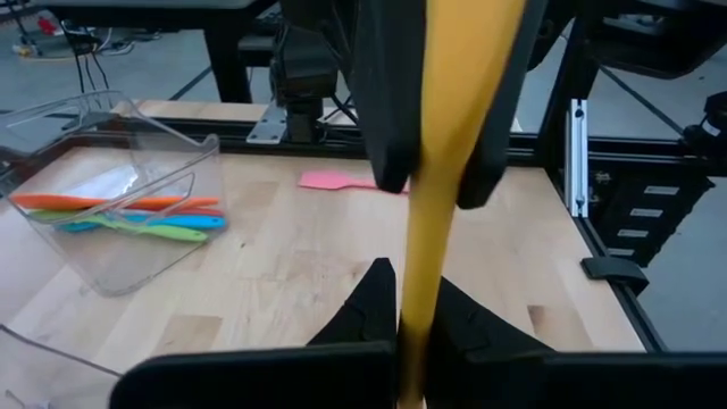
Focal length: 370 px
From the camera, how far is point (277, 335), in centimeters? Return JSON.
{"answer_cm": 31.6}
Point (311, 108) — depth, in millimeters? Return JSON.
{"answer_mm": 519}
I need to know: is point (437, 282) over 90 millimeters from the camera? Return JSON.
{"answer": false}
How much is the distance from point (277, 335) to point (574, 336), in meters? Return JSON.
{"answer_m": 0.257}
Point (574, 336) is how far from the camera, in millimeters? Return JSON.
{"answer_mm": 317}
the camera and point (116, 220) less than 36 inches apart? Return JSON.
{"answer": true}
